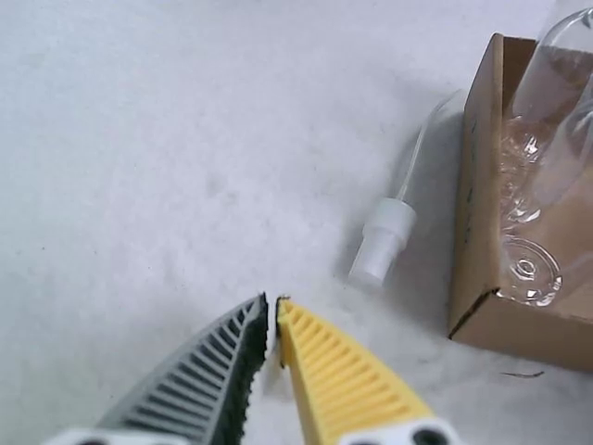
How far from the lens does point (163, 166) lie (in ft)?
0.787

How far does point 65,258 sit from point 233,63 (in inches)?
6.52

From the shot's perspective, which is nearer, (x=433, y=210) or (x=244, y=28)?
(x=433, y=210)

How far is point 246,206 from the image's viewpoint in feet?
0.728

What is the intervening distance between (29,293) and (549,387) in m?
0.241

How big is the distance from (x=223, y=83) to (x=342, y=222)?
131 mm

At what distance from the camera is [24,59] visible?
30.4 centimetres

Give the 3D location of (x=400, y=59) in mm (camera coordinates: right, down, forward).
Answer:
(68, -108, 278)

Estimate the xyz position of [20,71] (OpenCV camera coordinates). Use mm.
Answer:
(-197, -107, 296)

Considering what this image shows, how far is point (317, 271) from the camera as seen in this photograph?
0.201m

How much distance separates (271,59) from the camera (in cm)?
28.9

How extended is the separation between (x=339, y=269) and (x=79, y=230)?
0.453 ft

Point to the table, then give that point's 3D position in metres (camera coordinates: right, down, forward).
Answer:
(139,139), at (-0.096, -0.050, 0.252)

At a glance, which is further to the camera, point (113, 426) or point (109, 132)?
point (109, 132)

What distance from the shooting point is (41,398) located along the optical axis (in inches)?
7.15

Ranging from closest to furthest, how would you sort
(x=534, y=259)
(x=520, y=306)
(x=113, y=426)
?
(x=113, y=426) < (x=520, y=306) < (x=534, y=259)

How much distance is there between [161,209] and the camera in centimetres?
22.5

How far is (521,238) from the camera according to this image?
0.197m
